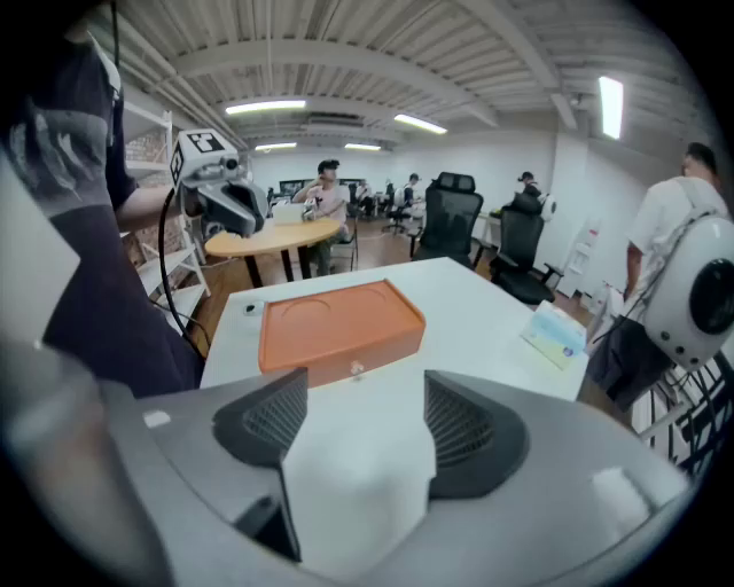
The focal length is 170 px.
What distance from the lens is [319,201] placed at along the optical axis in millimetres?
1465

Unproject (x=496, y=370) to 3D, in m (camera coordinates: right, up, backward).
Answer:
(0.241, -0.152, -0.260)

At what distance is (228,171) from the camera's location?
181mm

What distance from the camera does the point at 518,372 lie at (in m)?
0.249

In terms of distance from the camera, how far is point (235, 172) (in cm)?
19.1

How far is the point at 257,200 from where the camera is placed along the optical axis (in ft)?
0.669

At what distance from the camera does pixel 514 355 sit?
0.282 m

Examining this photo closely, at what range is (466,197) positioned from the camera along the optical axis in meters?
1.300

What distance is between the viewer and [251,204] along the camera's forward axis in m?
0.199

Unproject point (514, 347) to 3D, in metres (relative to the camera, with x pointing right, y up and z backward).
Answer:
(0.323, -0.128, -0.299)

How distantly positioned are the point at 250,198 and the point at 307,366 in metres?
0.246

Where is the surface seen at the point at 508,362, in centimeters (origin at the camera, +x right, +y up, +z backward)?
(28.2, -14.6, -27.0)

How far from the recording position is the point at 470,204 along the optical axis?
4.274ft
